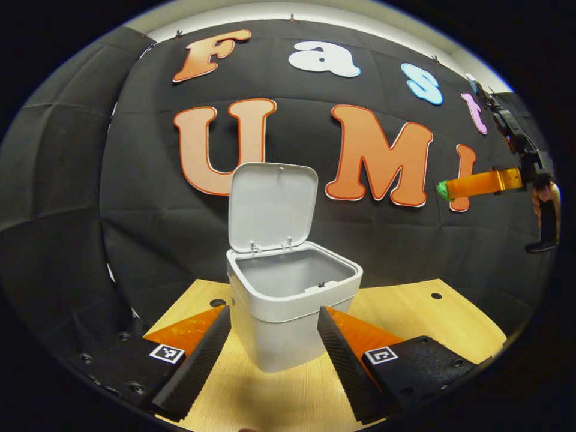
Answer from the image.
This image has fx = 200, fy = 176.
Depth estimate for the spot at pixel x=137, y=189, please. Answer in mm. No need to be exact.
536

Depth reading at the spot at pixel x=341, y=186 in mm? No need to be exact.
571

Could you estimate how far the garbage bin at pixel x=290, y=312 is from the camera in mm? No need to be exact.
259

